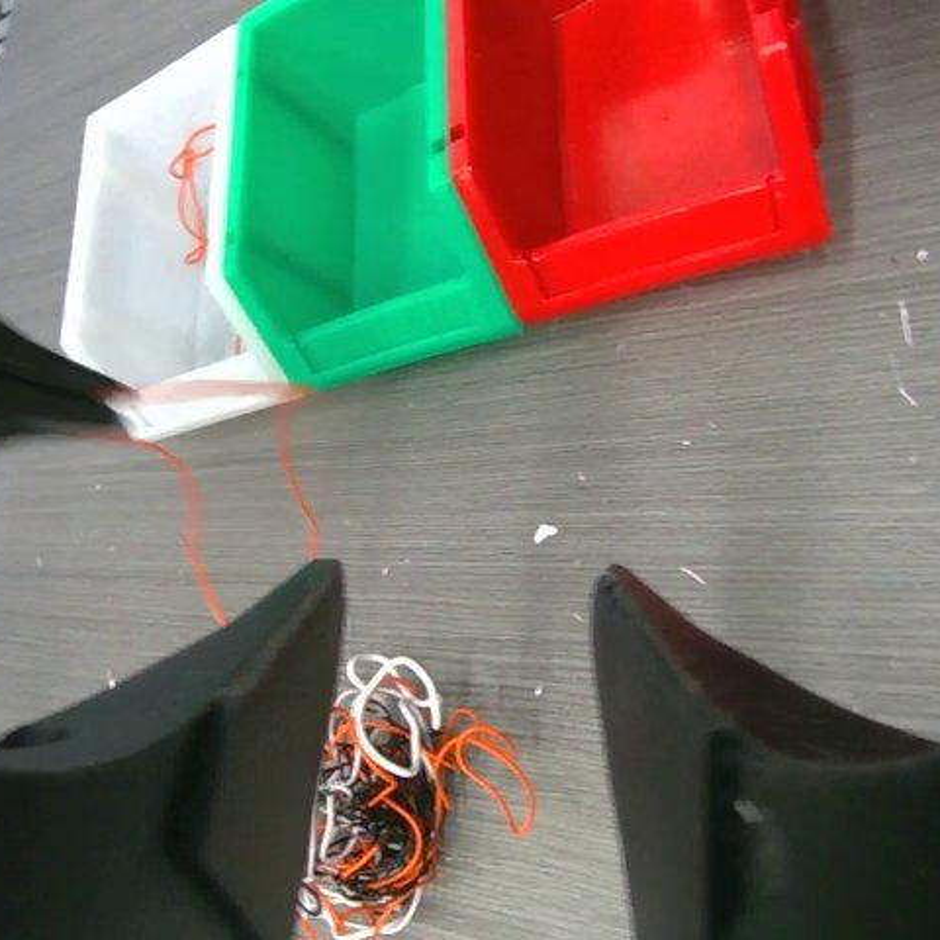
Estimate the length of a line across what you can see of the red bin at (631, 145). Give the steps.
True size ≈ 12.5 cm
Opposite edges: (449, 165), (818, 134)
Size in pixels = √((818 − 449)² + (165 − 134)²) = 370 px
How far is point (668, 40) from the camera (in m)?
0.365
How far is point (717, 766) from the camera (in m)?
0.073
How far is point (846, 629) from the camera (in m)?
0.280
